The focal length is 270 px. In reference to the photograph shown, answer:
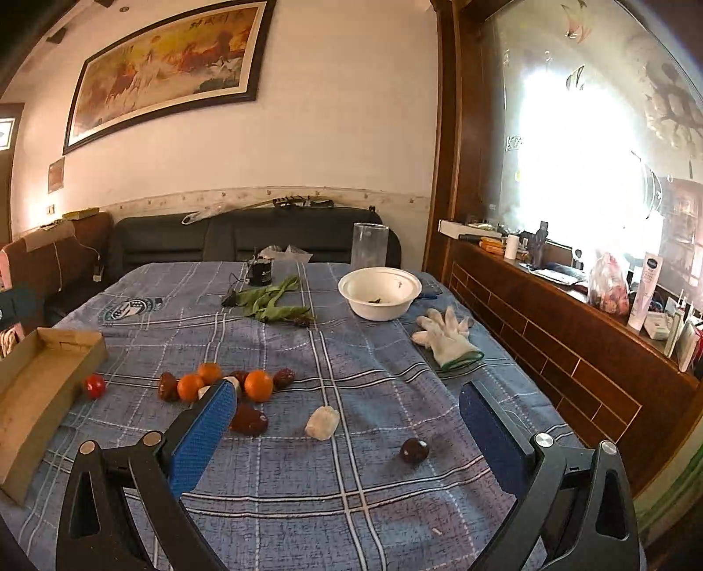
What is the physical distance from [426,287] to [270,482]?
545 mm

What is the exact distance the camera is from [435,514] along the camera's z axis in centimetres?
15.8

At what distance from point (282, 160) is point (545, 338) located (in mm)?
1578

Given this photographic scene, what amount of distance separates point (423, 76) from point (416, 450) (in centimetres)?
198.5

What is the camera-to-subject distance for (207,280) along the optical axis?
607 mm

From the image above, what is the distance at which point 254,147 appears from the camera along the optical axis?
4.524ft

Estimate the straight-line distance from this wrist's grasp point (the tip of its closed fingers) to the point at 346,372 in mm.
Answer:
211

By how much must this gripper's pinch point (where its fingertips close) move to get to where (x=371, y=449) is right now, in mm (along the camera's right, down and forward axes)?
(22, 103, 100)

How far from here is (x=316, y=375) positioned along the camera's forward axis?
328 millimetres

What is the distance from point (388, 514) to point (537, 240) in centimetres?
88.2

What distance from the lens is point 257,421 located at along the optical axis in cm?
22.9

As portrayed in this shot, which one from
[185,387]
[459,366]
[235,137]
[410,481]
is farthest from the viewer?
[235,137]

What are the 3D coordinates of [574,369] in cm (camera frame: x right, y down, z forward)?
(51.2, 15.0, 43.7)

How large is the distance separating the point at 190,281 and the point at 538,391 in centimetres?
74.4

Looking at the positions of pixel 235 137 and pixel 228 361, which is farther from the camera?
pixel 235 137

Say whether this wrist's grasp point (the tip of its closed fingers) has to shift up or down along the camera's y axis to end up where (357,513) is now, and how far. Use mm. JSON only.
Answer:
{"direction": "down", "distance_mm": 128}

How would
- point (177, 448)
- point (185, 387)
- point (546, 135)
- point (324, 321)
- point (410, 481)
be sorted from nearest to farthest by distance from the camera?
point (177, 448) → point (410, 481) → point (185, 387) → point (324, 321) → point (546, 135)

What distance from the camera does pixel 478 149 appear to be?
1.02m

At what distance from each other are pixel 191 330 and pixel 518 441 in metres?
0.44

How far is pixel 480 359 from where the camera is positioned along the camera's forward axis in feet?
1.17

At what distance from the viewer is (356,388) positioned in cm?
31.3

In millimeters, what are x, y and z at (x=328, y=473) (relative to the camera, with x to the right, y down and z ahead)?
(-16, 148, 201)

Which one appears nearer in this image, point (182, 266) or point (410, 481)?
point (410, 481)

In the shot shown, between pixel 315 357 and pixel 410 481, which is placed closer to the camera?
pixel 410 481

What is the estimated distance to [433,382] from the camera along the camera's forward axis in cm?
30.1

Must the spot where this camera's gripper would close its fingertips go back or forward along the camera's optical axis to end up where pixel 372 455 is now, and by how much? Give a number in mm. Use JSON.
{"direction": "forward", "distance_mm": 93}

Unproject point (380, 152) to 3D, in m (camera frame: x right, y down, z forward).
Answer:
(0.205, -0.928, 1.472)
